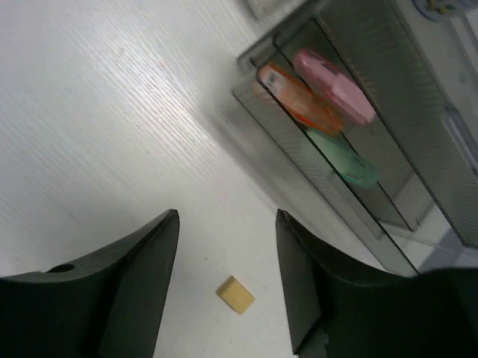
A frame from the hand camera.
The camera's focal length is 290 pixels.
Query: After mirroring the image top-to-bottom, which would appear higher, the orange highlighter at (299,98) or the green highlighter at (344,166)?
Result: The green highlighter
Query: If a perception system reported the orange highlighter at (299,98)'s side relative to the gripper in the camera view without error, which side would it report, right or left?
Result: Right
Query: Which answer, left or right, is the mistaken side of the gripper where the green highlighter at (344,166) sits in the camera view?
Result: Left
